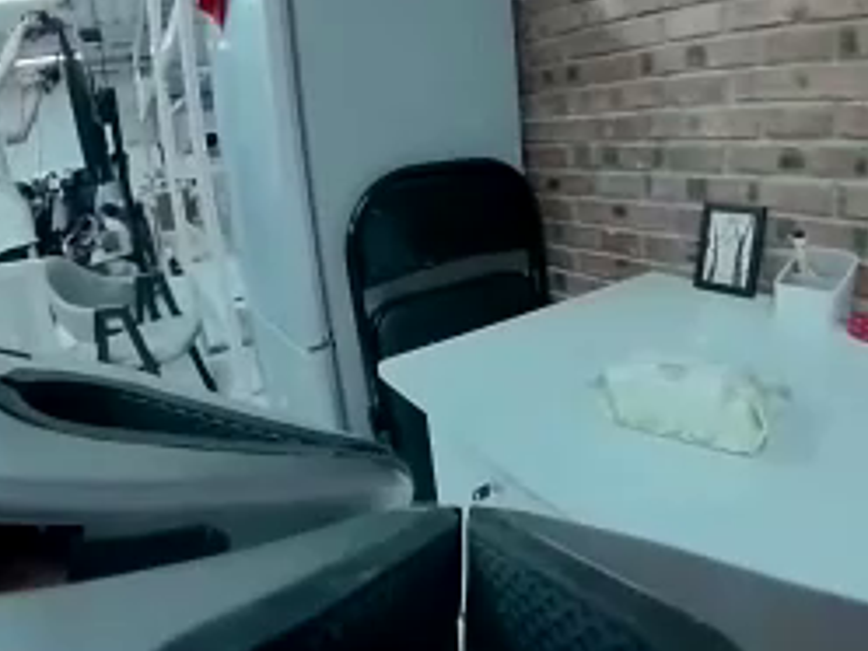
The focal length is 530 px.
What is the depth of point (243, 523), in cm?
8.4
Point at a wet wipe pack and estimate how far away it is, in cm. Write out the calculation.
Pixel: (694, 400)
Endpoints: (598, 383), (767, 416)
Apparent size = √((767 − 598)² + (416 − 383)²) = 172 px
Physical size ≈ 15.7 cm
Depth = focal length × physical size ÷ apparent size = 530 × 15.7 ÷ 172 = 48.4 cm
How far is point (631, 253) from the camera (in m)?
1.055
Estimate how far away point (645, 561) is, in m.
0.080
